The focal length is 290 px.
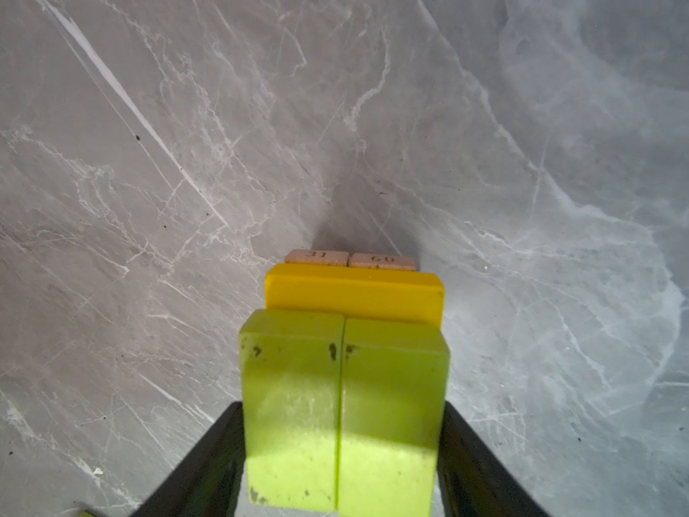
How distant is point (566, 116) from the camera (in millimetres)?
131

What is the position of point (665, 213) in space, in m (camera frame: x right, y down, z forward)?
(0.150, -0.020, 0.137)

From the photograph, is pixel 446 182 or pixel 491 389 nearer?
pixel 446 182

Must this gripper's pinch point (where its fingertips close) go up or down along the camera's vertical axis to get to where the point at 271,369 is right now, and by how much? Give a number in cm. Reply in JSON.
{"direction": "up", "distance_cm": 1.8}

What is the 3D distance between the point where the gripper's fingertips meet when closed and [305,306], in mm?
35

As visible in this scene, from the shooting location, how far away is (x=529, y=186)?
0.458 feet

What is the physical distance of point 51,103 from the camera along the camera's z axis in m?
0.152

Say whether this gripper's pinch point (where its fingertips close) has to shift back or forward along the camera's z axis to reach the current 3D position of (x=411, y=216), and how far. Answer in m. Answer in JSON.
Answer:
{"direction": "forward", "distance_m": 0.052}

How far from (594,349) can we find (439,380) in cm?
12.9

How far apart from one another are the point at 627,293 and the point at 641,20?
11.4 cm

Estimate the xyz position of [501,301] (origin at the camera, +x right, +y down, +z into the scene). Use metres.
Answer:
(0.082, 0.021, 0.154)

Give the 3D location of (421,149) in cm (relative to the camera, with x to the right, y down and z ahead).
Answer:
(3.7, -5.0, 14.0)

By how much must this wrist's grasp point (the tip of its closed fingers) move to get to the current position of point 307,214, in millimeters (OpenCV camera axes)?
(-17, -70, 57)

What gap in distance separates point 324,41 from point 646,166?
0.516 feet

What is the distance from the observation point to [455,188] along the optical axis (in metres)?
0.143

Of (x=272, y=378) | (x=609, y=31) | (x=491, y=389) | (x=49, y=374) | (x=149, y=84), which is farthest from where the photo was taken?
(x=49, y=374)

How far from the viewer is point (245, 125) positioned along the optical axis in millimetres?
145

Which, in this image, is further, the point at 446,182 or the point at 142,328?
the point at 142,328

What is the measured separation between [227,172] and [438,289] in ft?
0.395

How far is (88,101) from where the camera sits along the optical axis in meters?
0.150

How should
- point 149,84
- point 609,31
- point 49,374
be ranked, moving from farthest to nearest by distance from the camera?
point 49,374
point 149,84
point 609,31

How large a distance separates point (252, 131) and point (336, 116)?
0.043 m

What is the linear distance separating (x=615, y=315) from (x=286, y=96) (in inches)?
7.67

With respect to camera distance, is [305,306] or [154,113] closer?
[305,306]

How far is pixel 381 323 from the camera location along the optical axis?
92 millimetres

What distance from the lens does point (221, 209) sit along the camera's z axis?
15.7 centimetres

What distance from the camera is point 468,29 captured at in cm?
12.7
